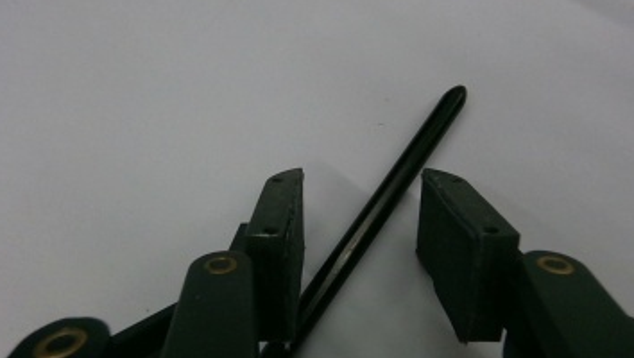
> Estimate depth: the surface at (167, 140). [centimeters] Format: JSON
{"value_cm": 12.6}
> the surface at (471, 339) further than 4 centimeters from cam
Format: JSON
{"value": true}
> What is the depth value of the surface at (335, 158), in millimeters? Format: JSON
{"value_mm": 121}
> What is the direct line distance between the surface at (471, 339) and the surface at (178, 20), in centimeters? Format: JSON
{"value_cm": 14.1}
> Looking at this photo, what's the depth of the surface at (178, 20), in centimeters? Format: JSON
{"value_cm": 14.6}
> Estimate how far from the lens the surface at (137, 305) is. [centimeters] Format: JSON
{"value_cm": 10.7}
